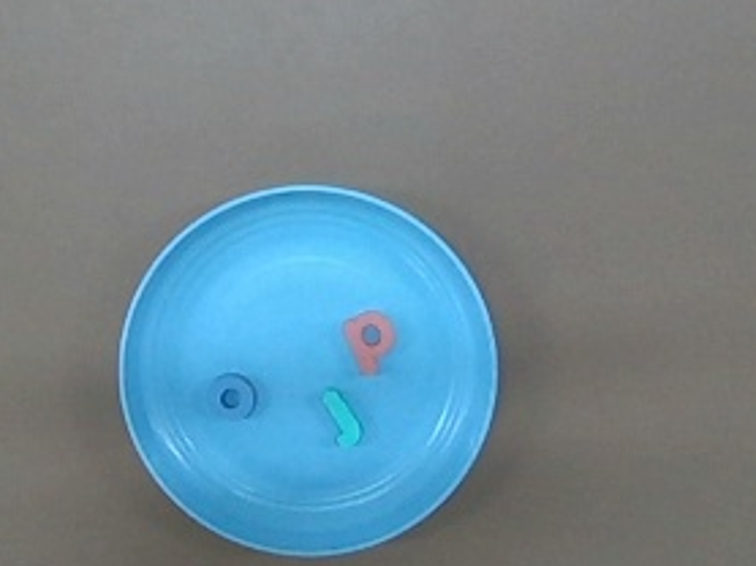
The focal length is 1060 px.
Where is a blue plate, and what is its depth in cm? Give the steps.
Position in the image: (305, 336)
Endpoints: (121, 371), (496, 371)
Size in pixels = 496 - 121 = 375 px
Actual size ≈ 19.7 cm
Depth = focal length · actual size / size in pixels = 1060 · 19.7 / 375 = 55.7 cm
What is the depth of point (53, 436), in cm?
57.8
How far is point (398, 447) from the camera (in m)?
0.569
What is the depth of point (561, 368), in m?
0.573
